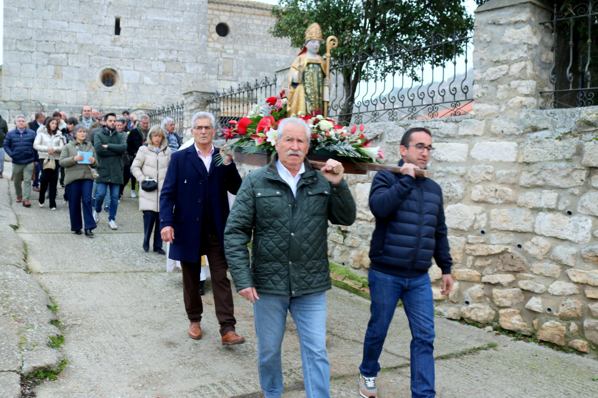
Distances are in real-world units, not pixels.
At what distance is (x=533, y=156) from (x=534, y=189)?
1.01 feet

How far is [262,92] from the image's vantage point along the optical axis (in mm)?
13321

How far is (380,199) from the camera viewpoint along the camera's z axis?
3.29m

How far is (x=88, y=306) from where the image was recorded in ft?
16.3

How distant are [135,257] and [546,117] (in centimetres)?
520

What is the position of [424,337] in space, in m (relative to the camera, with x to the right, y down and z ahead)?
(0.77, 0.85, 3.25)

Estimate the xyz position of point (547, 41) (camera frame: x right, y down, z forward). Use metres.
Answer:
(2.46, -1.56, 5.21)

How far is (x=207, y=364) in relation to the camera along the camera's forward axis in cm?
392

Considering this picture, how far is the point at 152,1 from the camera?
62.1 ft

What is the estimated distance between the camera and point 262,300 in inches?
121

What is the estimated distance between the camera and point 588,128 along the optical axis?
4.55 metres

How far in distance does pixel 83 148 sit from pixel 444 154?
537 cm

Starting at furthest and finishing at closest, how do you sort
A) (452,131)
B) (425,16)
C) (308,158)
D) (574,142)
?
(425,16)
(452,131)
(574,142)
(308,158)

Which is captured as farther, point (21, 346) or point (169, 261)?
point (169, 261)

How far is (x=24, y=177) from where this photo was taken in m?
9.85

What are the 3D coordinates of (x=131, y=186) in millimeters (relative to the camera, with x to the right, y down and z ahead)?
(-4135, -304, 12856)

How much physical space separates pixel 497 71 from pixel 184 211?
3.35m

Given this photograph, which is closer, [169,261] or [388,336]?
[388,336]

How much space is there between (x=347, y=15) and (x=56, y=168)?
7.18 m

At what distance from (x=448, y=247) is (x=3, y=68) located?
1829 cm

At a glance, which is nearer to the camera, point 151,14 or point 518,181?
point 518,181

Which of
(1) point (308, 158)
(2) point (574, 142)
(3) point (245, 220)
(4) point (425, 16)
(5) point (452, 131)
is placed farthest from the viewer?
(4) point (425, 16)

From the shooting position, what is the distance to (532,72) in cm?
506
